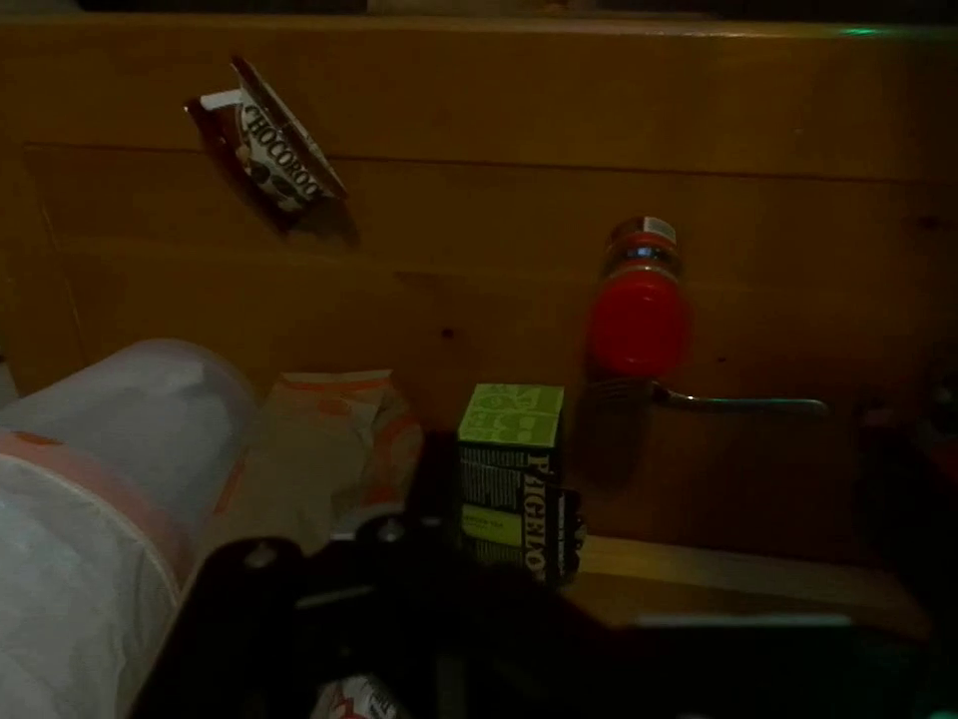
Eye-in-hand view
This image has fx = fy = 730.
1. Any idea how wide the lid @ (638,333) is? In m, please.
~0.050 m
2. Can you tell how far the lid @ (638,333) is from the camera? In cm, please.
~37.7 cm
